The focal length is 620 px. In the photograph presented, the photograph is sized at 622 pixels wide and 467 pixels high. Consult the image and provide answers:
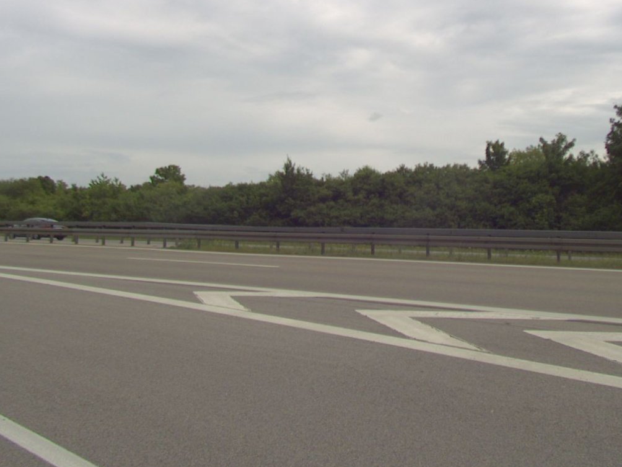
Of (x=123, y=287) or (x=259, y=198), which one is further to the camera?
(x=259, y=198)

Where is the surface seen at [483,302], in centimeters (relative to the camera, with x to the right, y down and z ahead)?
(264, 102, 936)

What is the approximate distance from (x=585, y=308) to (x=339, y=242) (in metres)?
12.2

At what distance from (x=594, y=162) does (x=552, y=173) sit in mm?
2757

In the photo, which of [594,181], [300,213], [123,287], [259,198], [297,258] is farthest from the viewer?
[259,198]

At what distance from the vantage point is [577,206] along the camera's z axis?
1383 inches

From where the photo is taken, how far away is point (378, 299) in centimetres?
987

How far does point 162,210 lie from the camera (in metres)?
54.3

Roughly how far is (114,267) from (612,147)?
31089 millimetres

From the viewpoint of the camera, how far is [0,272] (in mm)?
15511

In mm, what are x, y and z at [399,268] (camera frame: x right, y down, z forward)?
(2320, 873, 16006)

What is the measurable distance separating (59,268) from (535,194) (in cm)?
2847

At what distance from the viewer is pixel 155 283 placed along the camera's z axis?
42.0 ft

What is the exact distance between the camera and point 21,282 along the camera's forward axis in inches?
522

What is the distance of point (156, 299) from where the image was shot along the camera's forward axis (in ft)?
34.1

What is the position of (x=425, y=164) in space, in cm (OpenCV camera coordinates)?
(854, -497, 4507)

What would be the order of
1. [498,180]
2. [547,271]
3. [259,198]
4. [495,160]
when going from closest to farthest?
[547,271] → [498,180] → [495,160] → [259,198]

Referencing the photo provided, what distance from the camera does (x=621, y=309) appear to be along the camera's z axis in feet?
28.4

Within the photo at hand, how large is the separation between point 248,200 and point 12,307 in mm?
40285

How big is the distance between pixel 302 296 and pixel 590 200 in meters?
30.3

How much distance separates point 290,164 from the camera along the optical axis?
47107mm

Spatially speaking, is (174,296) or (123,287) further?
(123,287)

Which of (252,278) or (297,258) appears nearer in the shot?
(252,278)
